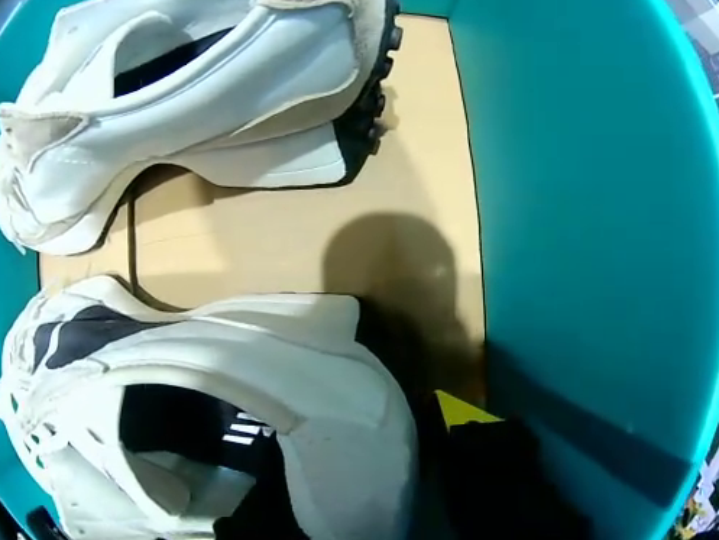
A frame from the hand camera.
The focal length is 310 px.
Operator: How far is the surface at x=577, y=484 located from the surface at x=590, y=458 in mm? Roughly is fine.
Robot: About 15 millimeters
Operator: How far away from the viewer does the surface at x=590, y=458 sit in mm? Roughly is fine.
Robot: About 64 millimeters
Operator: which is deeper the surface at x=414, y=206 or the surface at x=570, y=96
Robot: The surface at x=414, y=206
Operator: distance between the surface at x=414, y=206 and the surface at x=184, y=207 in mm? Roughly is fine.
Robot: About 131 millimeters
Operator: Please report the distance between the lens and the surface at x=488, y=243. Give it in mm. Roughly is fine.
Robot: About 148 millimeters
